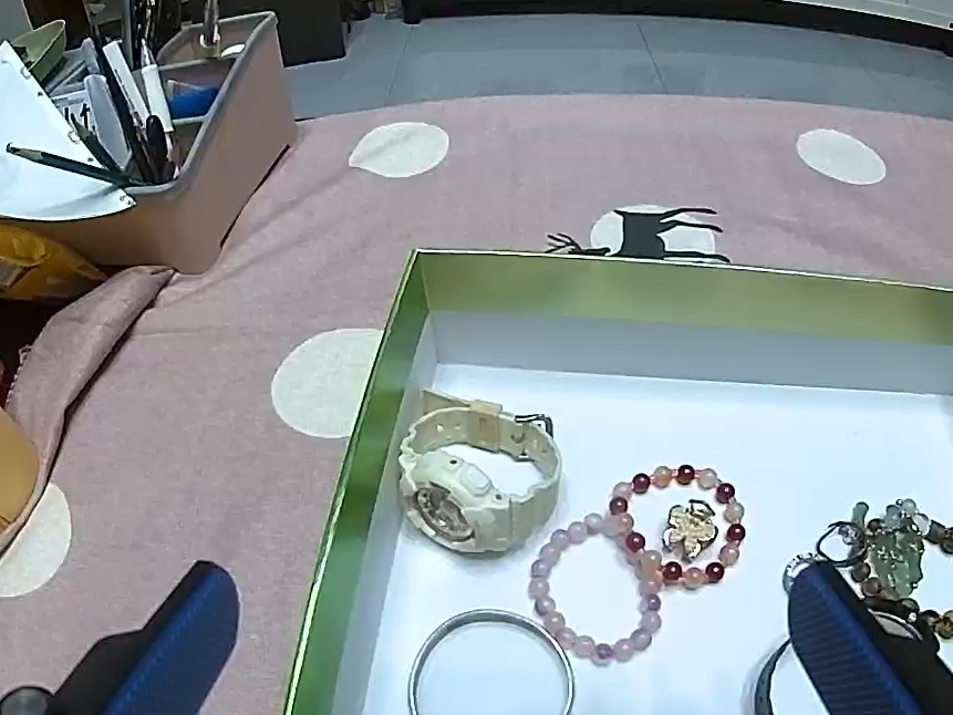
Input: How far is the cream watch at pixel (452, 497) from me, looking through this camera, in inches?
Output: 9.4
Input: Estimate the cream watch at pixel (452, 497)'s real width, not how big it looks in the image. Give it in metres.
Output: 0.060
